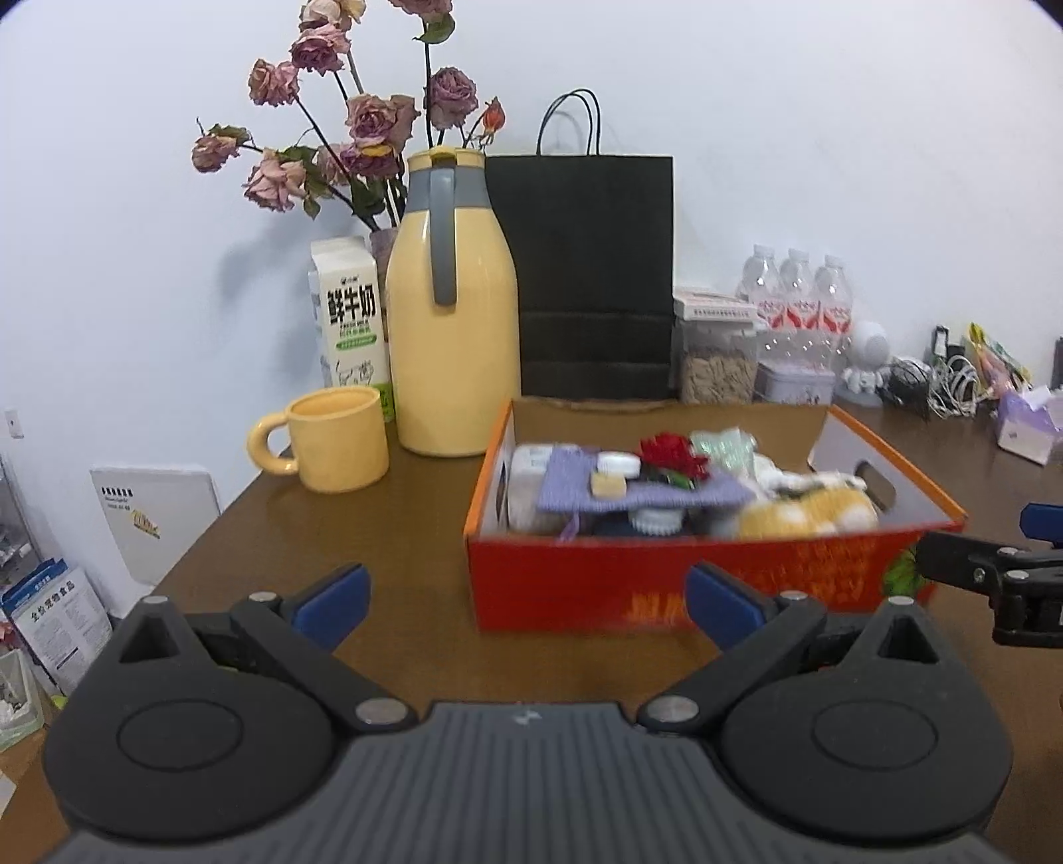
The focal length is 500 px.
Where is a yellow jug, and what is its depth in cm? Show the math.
Pixel: (456, 339)
Endpoints: (385, 306), (517, 297)
Apparent size = √((517 - 385)² + (306 - 297)²) = 132 px
Real size ≈ 13.3 cm
Distance = focal length · real size / apparent size = 500 · 13.3 / 132 = 50.4 cm
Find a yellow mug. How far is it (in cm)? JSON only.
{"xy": [336, 449], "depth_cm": 42.5}
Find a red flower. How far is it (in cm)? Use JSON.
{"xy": [672, 456], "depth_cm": 33.2}
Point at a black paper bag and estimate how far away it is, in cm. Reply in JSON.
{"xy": [592, 280], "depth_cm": 57.6}
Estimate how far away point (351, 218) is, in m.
0.651
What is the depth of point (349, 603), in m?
0.122
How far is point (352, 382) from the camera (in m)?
0.569
